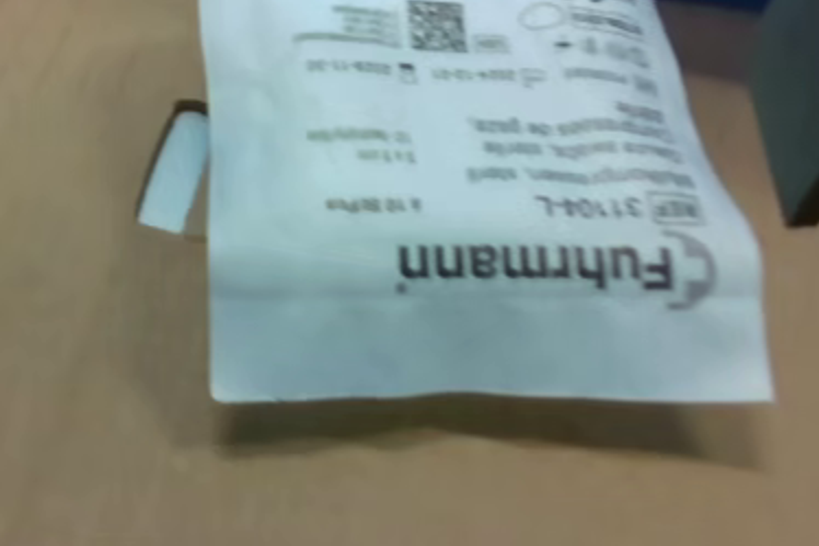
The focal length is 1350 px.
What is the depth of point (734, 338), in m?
0.173
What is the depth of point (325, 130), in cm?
17.7
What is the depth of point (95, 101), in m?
0.216
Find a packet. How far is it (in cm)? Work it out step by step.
Pixel: (469, 145)
Edges: (212, 149), (696, 133)
Apparent size = sqrt((696 - 212)^2 + (149 - 133)^2) = 484 px
Actual size: about 6.7 cm
Depth = focal length * actual size / apparent size = 1350 * 6.7 / 484 = 18.7 cm
